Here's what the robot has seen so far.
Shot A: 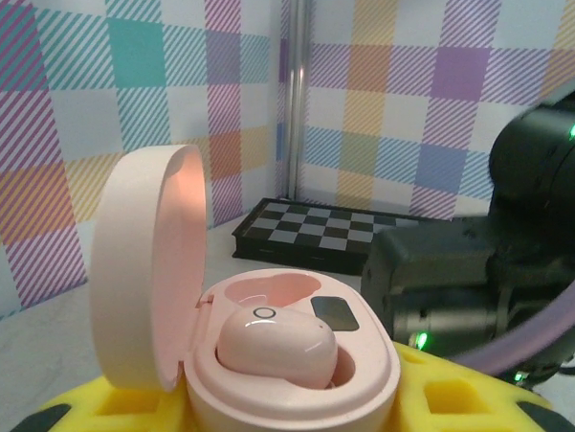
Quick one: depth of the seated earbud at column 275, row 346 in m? 0.059
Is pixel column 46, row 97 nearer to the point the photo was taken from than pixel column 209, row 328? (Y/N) N
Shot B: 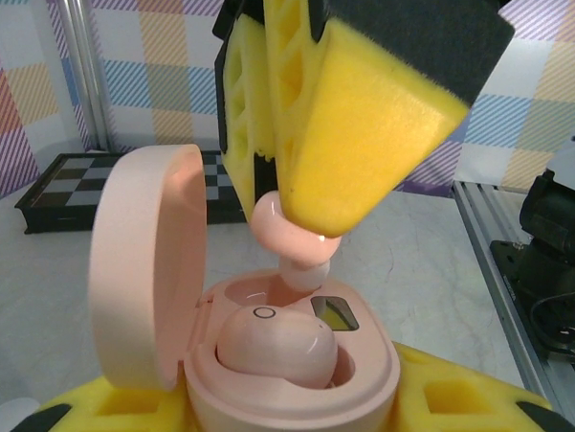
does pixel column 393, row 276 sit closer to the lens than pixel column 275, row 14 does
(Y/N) N
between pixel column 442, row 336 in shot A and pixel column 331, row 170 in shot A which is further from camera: pixel column 331, row 170 in shot A
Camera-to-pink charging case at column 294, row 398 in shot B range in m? 0.053
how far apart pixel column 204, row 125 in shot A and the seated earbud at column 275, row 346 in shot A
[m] 0.661
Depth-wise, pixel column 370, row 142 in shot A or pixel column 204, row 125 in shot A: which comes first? pixel column 204, row 125 in shot A
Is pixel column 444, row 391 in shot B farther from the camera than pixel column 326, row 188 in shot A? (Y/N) N
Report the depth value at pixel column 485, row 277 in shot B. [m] 0.475
